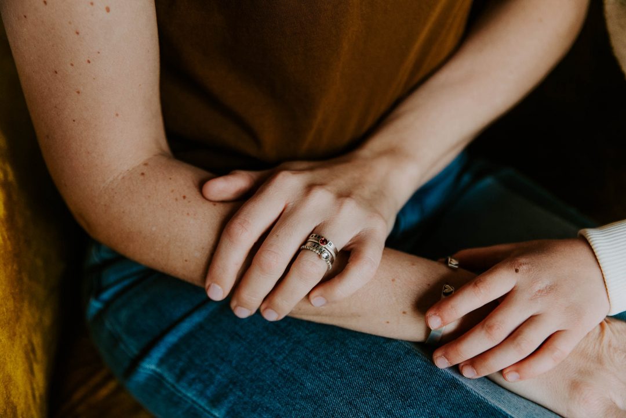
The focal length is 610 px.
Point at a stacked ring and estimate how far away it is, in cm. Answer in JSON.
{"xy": [321, 248], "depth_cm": 35.6}
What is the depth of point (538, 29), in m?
0.474
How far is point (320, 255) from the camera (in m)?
0.355
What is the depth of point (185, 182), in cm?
38.5
